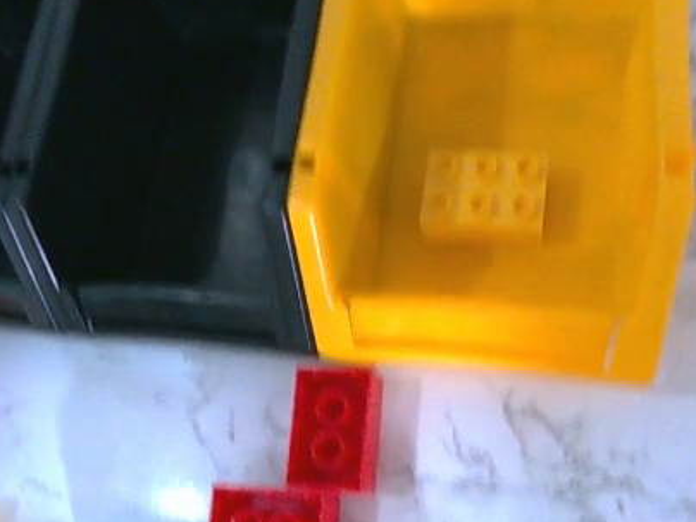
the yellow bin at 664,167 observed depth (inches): 7.8
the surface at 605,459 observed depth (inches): 9.7
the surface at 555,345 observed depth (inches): 9.0
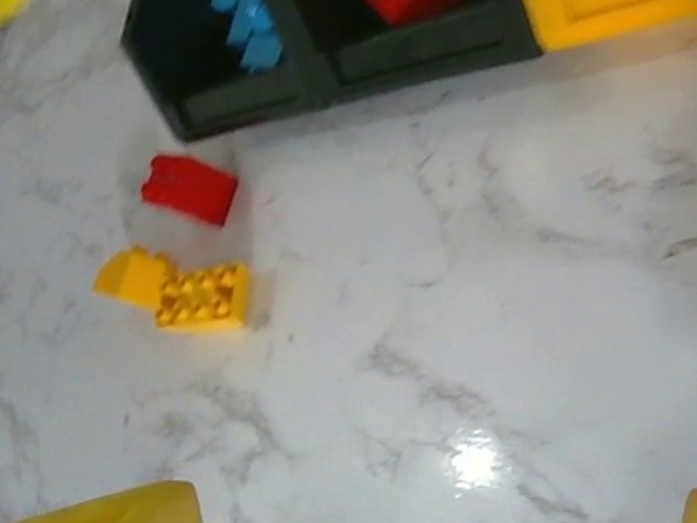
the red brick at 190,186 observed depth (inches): 16.8
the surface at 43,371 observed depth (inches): 20.9
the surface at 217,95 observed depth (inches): 16.4
